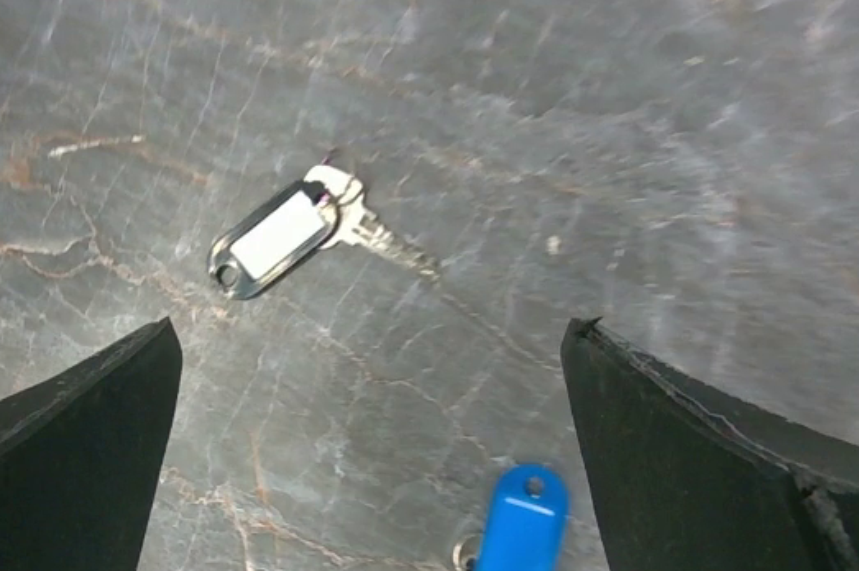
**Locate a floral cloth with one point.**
not in the image

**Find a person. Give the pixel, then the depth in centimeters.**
not visible

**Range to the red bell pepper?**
not in this picture

